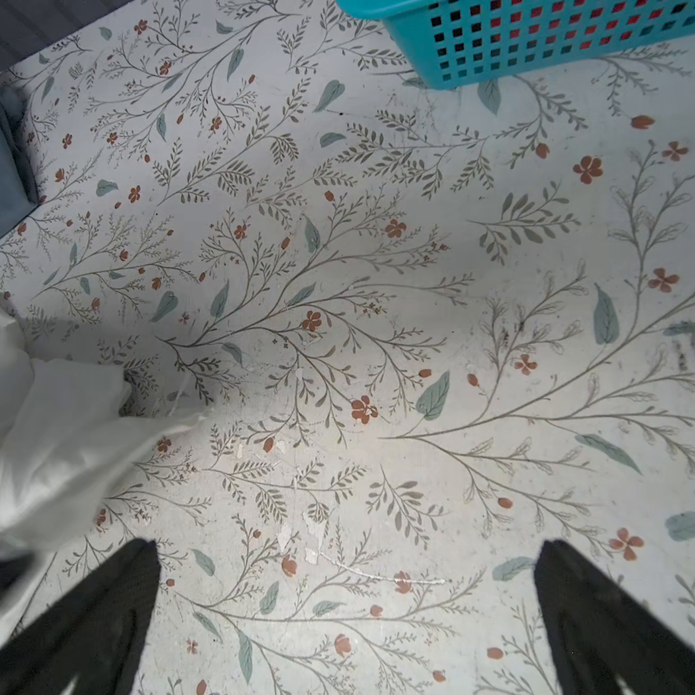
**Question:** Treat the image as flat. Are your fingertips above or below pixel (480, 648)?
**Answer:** above

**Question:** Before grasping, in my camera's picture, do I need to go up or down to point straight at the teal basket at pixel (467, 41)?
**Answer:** up

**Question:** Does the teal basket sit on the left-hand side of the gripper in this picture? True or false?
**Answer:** false

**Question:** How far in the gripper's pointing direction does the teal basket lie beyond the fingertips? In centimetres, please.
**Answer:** 22.3

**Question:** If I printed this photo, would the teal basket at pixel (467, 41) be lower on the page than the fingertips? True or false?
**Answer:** false

